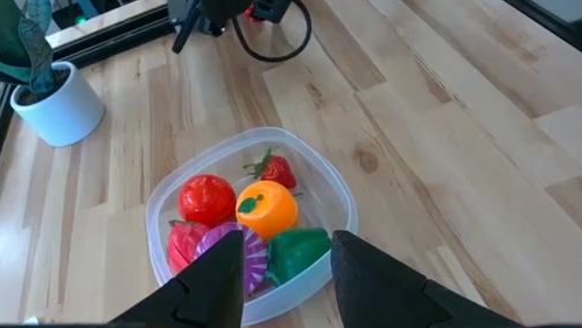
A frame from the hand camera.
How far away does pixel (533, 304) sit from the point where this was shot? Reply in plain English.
Its depth is about 272 millimeters.

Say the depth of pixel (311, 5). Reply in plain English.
It's 605 millimeters away.

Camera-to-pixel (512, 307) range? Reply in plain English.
That's 273 millimeters.

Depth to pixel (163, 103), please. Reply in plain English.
Around 523 millimeters.

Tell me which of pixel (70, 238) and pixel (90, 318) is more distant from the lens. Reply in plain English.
The more distant is pixel (70, 238).

